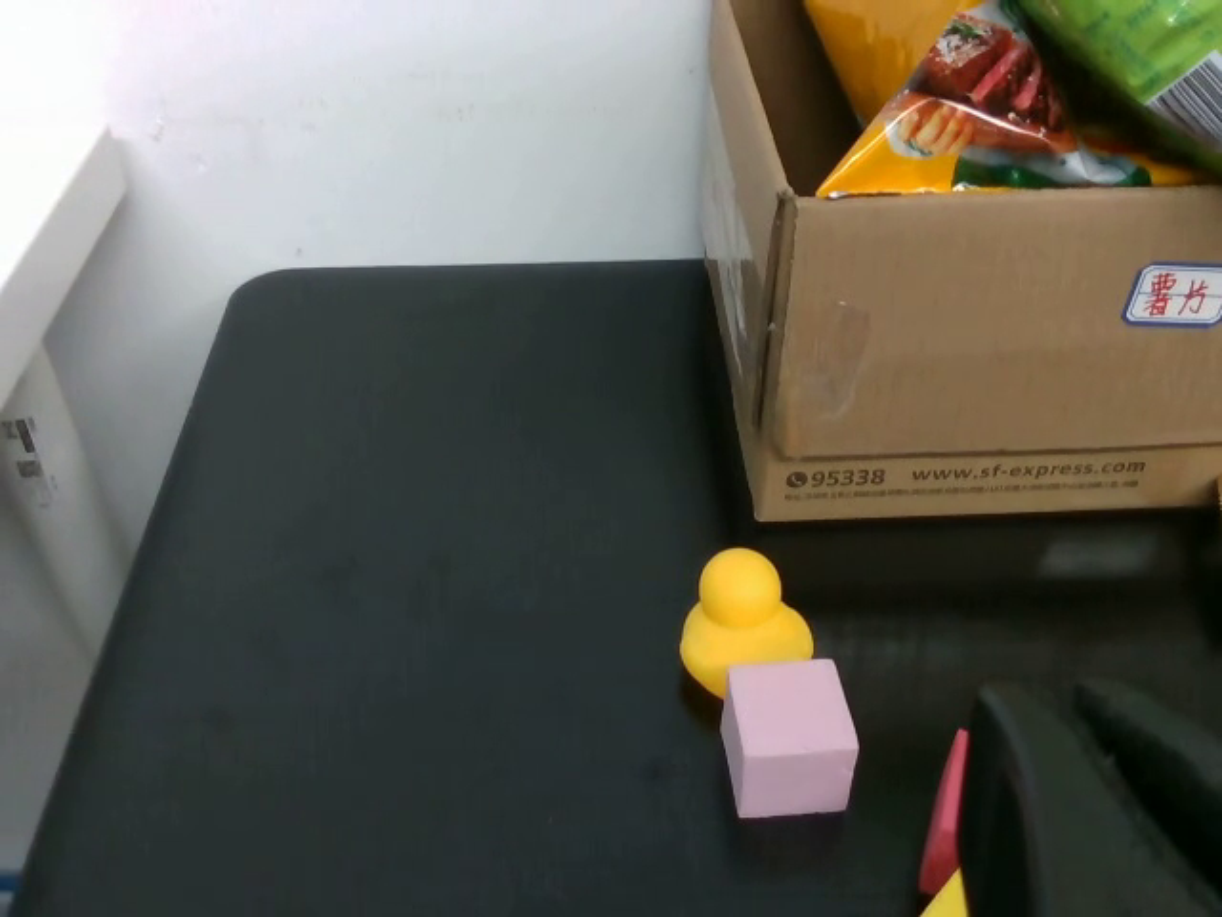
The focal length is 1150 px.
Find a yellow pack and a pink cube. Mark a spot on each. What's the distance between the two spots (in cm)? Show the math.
Yellow pack: at (944, 77), depth ≈ 39.6 cm
Pink cube: at (787, 721), depth ≈ 37.5 cm
Gap across the image ≈ 22.3 cm
Depth gap = 39.6 - 37.5 = 2.1 cm
Distance = sqrt(gap across the image^2 + depth gap^2) = sqrt(22.3^2 + 2.1^2) = 22.4 cm
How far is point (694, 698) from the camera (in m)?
0.418
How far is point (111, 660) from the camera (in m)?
0.431
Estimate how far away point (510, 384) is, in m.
0.566
